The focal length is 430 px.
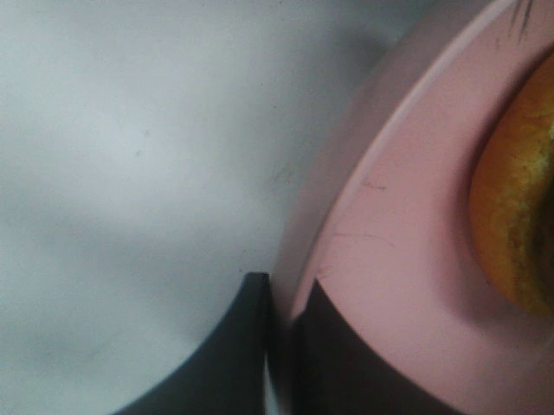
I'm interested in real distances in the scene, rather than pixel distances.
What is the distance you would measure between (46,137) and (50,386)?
126 mm

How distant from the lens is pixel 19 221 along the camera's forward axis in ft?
0.61

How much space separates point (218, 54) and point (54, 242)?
113 millimetres

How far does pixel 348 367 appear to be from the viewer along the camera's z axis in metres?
0.07

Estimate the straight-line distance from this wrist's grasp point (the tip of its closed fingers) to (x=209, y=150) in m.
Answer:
0.12

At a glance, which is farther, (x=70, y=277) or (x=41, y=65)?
(x=70, y=277)

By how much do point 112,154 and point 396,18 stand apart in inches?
6.72

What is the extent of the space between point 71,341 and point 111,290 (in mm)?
31

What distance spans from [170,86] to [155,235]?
0.07 meters

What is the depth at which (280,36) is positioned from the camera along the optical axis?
0.708 ft

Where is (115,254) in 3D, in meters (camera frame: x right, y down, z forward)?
(-0.078, 0.031, 0.211)

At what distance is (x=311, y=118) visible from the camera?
240 mm

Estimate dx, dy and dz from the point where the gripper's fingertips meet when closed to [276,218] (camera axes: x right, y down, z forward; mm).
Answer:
(0, -15, 132)

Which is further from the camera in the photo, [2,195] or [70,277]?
[70,277]

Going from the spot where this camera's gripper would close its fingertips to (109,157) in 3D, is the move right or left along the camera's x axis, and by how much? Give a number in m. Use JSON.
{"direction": "left", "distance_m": 0.075}

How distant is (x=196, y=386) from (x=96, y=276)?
0.16 m

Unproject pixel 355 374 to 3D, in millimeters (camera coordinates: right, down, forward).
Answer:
(13, 30, 70)

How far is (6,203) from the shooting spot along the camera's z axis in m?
0.18

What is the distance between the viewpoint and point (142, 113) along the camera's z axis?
195 mm

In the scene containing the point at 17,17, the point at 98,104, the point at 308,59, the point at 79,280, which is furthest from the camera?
the point at 308,59

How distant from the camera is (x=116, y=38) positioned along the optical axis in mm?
180

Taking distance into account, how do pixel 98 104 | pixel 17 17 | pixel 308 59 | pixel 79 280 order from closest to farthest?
pixel 17 17
pixel 98 104
pixel 79 280
pixel 308 59

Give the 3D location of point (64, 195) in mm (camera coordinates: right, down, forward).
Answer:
(-93, 2, 190)

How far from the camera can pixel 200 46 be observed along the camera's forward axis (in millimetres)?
198

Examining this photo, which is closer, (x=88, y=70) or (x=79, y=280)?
(x=88, y=70)

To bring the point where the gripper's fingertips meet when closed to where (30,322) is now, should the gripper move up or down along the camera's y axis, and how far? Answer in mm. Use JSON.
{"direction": "down", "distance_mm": 29}

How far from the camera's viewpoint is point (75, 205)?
19.4 centimetres
